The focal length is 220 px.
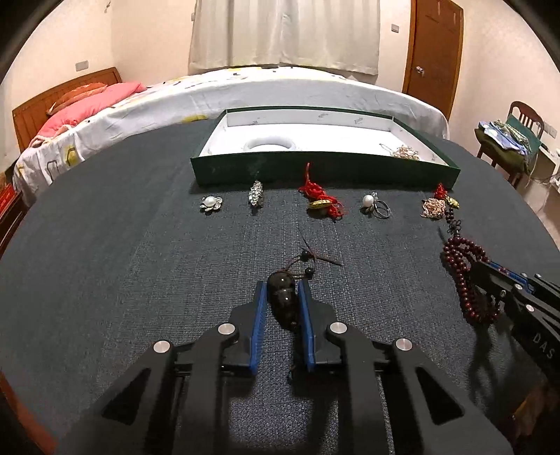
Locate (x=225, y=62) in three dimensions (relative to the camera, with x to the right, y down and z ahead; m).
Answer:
(-0.486, -1.461, 1.338)

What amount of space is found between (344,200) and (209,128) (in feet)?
0.660

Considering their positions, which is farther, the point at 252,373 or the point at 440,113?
the point at 440,113

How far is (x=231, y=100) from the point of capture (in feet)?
1.580

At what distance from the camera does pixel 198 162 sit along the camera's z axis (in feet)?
0.608

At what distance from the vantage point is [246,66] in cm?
138.3

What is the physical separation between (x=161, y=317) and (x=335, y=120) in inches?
15.53

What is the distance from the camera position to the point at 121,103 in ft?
2.356

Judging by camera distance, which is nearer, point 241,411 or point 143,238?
point 241,411

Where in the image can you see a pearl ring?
[375, 207]

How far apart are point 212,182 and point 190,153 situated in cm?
12.6

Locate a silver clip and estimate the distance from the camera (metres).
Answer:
(255, 194), 0.186 metres

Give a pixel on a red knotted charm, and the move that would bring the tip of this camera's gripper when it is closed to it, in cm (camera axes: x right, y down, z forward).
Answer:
(321, 195), offset (3.4, -6.9, 5.5)

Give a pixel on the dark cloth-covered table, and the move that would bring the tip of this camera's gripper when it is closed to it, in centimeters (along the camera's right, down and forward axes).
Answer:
[122,280], offset (-12.2, 0.1, -0.3)

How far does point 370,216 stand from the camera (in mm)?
180

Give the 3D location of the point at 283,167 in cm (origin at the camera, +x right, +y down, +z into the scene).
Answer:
(0.1, -6.4, 19.7)

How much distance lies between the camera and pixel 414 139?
293 millimetres

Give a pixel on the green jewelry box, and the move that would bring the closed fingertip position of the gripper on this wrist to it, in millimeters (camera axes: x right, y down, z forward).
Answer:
[325,172], offset (43, -96, 74)

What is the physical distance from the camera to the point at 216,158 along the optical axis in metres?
0.184

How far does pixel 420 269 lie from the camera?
0.140 metres

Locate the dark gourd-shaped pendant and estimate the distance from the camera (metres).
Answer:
[282, 297], 0.116 metres

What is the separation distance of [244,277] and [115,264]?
11.4 centimetres

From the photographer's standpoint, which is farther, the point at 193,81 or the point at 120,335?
the point at 193,81
